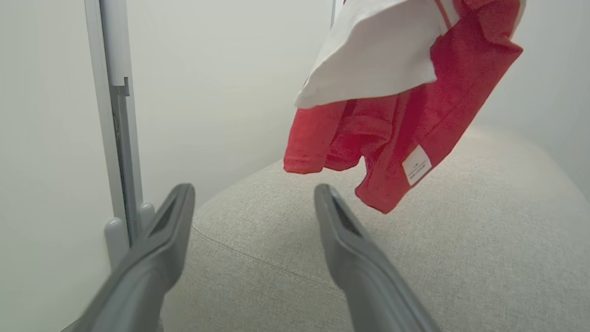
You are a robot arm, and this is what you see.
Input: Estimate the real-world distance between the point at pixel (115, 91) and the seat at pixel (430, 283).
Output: The real-world distance between the point at pixel (115, 91) and the seat at pixel (430, 283) is approximately 0.569 metres.
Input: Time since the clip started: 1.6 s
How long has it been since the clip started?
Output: 1.6 seconds
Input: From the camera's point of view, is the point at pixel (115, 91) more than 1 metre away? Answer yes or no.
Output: No
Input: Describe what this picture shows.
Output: A red and white cloth item with a small white label hangs above a light grey fabric-covered surface, with two grey gripper fingers in front and pale panels behind.
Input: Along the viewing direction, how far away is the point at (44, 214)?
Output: In this image, the depth of the point at (44, 214) is roughly 0.455 metres.
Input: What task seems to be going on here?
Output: The gripper seems to be handling or reaching for a piece of cloth.
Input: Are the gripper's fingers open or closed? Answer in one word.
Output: Open
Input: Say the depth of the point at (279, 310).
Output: The photo places the point at (279, 310) at a depth of 0.326 metres.
